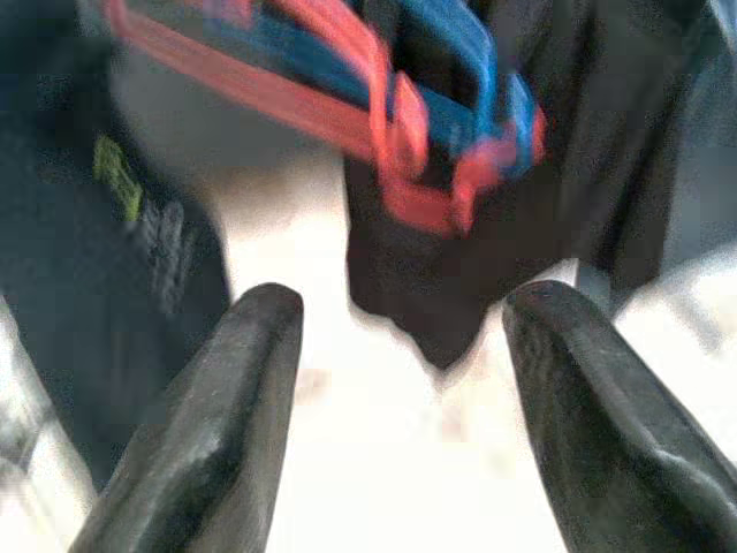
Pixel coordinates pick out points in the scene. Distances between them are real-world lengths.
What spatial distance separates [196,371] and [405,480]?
733 mm

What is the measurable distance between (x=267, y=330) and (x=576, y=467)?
2.01 inches

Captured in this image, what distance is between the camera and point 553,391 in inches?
2.97

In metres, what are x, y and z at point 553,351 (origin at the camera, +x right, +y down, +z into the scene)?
(0.030, 0.013, 0.075)

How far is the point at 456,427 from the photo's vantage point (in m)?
0.768

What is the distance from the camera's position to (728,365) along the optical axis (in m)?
0.812

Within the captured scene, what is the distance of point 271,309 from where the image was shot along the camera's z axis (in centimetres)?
8.1

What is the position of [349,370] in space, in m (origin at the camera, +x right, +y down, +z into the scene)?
(-0.033, 0.172, 0.838)

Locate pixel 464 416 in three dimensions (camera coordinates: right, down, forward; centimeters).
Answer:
(16.3, 23.8, 77.9)

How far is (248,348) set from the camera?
68mm

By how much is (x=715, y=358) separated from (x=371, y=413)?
2.045 ft

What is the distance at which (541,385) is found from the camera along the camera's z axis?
8.1cm

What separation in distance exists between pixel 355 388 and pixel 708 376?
0.620m

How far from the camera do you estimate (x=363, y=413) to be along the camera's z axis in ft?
2.599

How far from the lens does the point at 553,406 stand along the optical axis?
76 millimetres

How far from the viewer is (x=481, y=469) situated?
72.7cm
